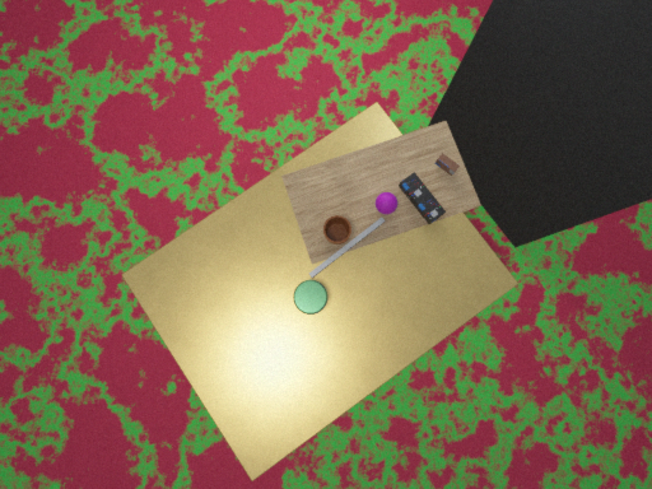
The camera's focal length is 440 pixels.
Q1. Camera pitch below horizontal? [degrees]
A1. 81

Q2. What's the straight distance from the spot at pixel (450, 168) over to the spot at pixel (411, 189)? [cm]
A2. 11

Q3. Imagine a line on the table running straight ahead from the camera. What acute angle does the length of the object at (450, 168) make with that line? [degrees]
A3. 47

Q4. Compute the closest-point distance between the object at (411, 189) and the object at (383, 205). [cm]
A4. 3

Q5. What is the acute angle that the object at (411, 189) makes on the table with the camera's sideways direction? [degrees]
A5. 54

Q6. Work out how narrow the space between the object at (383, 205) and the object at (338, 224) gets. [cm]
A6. 8

